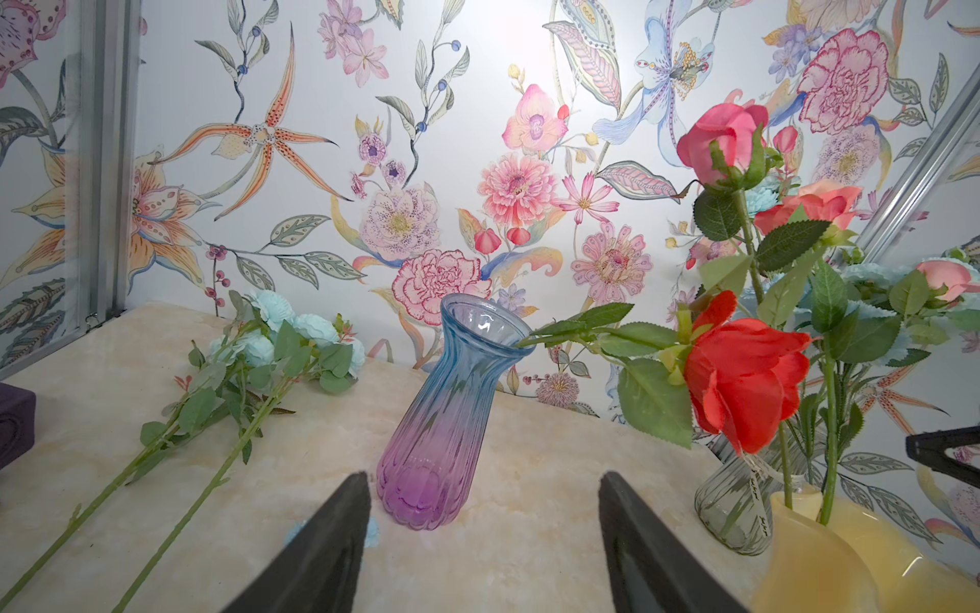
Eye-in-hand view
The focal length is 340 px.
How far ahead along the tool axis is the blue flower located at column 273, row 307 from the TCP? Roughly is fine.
approximately 313 mm
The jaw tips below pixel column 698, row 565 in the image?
no
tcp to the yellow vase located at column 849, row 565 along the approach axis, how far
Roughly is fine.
approximately 51 mm
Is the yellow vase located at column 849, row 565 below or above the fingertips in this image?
below
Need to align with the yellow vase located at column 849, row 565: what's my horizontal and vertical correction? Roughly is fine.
right 213 mm, then down 132 mm
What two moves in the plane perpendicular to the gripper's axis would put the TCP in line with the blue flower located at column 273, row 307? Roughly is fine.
left 261 mm, then down 113 mm
